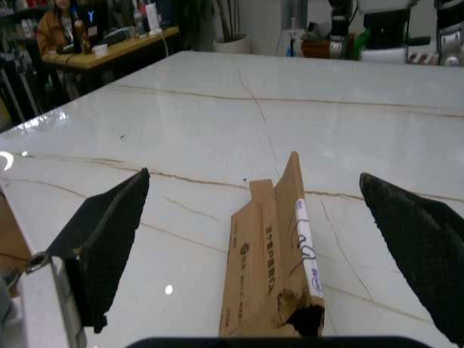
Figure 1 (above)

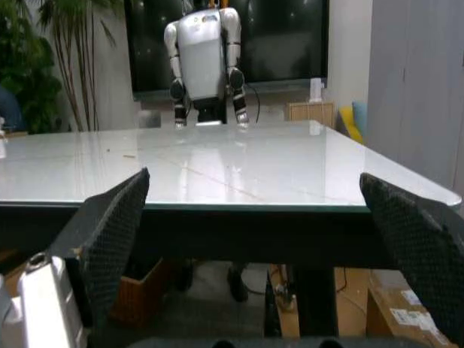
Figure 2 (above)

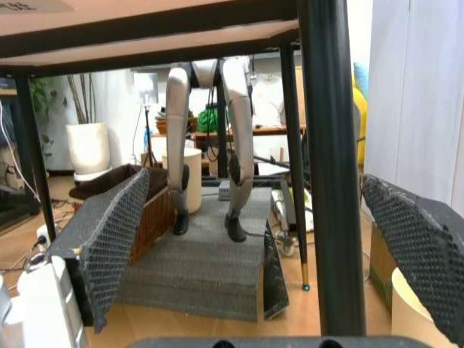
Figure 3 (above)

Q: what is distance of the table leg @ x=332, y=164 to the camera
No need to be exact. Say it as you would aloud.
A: twenty-five centimetres
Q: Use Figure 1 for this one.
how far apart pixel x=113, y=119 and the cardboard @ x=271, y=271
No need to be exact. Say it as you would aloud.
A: sixty centimetres
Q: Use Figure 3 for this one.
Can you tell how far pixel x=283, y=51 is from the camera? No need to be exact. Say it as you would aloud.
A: eighty-six centimetres
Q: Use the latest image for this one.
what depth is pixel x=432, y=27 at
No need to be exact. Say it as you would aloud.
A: ninety-six centimetres
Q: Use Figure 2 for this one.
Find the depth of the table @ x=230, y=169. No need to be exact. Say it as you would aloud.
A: thirty-one centimetres
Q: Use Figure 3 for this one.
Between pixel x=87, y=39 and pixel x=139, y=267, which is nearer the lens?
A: pixel x=87, y=39
